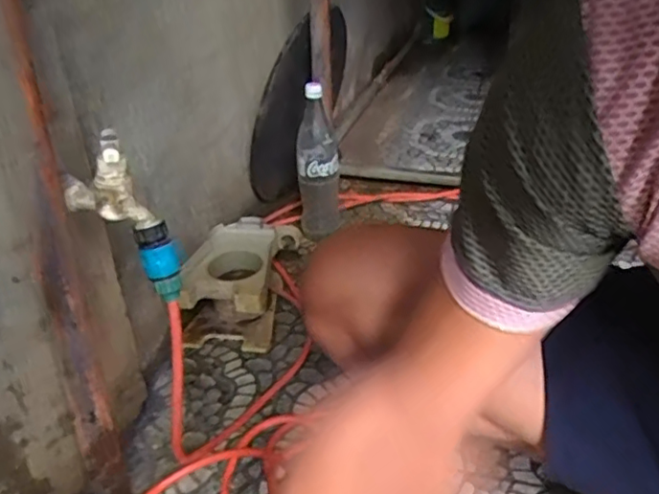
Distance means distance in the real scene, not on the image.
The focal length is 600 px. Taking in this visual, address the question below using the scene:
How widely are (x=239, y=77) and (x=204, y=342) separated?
1.769 ft

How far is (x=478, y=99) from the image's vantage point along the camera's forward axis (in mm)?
2018

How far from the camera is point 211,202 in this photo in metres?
1.105

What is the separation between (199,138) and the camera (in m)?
1.067

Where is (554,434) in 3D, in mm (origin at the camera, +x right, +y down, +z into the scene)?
(182, 152, 487)

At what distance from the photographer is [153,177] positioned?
0.940m

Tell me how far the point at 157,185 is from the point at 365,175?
0.672 meters

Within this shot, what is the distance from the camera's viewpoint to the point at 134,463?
2.630 feet

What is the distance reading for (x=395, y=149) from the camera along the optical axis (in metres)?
1.655

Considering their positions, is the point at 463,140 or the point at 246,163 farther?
the point at 463,140

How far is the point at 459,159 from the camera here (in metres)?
1.607

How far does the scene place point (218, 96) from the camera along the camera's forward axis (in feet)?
3.682

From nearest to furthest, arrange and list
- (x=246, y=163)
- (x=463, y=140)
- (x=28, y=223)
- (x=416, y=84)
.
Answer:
1. (x=28, y=223)
2. (x=246, y=163)
3. (x=463, y=140)
4. (x=416, y=84)

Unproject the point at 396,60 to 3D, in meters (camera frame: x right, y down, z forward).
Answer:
(0.258, -0.721, 2.327)

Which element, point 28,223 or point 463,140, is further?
point 463,140

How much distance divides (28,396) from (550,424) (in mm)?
521

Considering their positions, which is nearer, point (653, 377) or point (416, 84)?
point (653, 377)

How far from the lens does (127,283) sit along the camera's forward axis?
0.878 metres

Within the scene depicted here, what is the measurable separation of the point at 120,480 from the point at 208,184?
1.808ft

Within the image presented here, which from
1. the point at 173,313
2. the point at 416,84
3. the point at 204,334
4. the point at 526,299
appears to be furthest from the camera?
the point at 416,84

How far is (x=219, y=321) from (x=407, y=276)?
0.600m

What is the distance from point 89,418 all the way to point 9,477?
3.59 inches

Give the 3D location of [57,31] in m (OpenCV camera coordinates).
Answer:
(-0.297, -0.236, 0.657)
